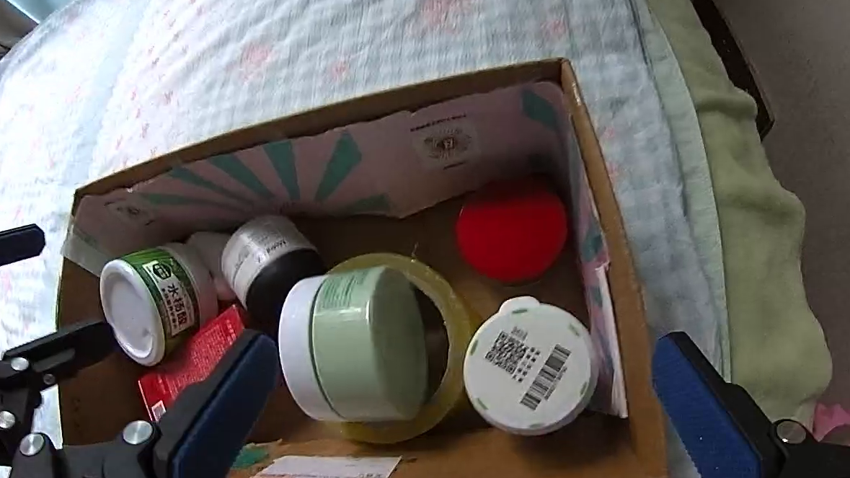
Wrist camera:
Q1. the red lid at (515, 223), width
Use centimeters. Number only.
A1. 5.2

Q2. how far apart the cardboard box at (462, 474) and the red carton at (198, 356)
Use centimeters. Number only.
A2. 16.8

Q3. need distance the red lid at (515, 223) to the white lid at (530, 360)
Use centimeters. Number only.
A3. 9.0

